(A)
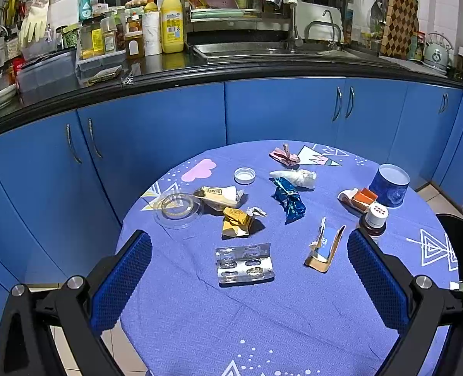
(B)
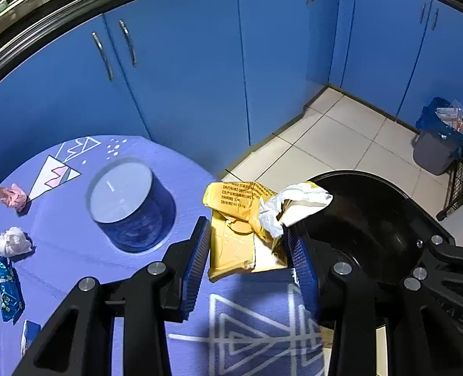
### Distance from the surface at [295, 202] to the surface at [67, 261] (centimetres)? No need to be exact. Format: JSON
{"estimate_cm": 24}

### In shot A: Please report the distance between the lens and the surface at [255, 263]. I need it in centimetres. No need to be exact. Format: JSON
{"estimate_cm": 32}

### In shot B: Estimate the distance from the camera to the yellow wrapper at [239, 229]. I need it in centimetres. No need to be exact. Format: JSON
{"estimate_cm": 11}

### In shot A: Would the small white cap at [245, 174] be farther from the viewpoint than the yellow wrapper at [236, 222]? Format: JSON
{"estimate": true}

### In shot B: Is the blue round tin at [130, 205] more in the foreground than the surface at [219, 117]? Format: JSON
{"estimate": true}

